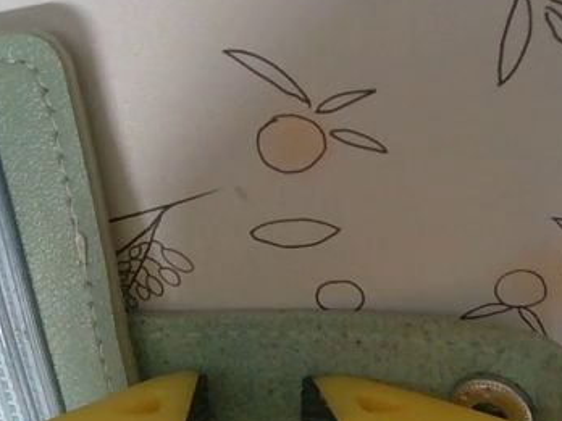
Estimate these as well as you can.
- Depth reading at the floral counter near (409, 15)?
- Roughly 70 millimetres.
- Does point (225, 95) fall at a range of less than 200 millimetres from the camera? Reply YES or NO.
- YES.
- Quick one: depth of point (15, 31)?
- Roughly 76 millimetres.
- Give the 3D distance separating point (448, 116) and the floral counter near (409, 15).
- Roughly 13 millimetres.
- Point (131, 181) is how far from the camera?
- Roughly 83 millimetres.
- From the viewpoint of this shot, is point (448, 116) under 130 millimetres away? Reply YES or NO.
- YES.
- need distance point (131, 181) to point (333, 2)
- Roughly 35 millimetres.
